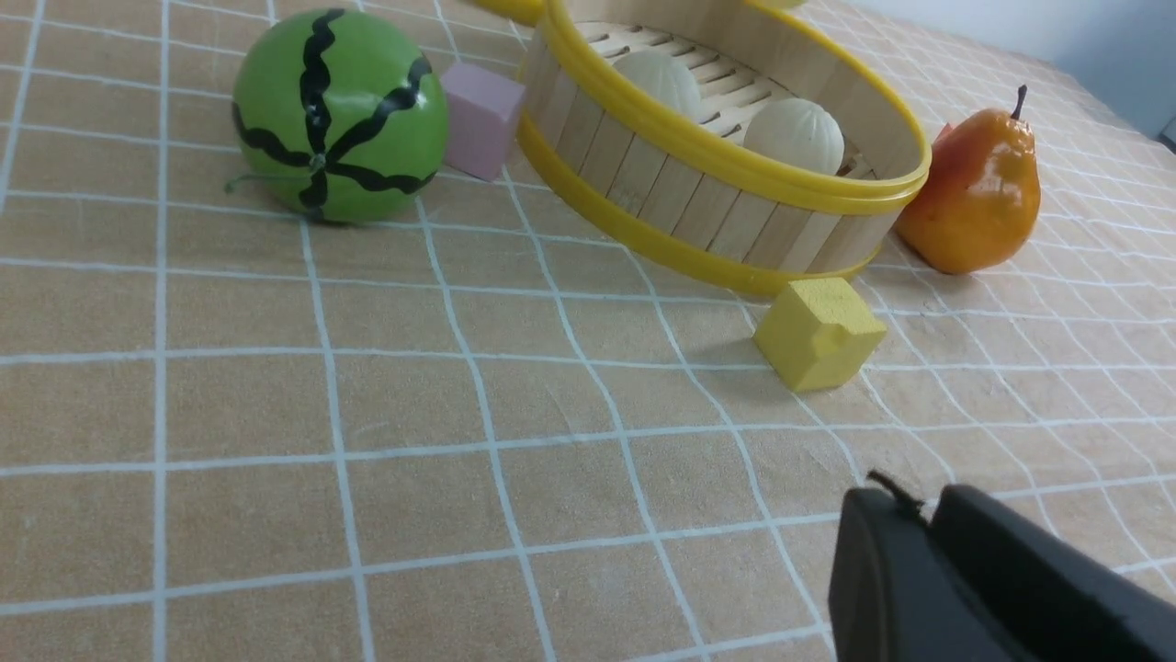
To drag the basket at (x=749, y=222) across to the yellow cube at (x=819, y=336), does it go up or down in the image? down
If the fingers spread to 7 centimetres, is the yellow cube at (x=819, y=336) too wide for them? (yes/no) no
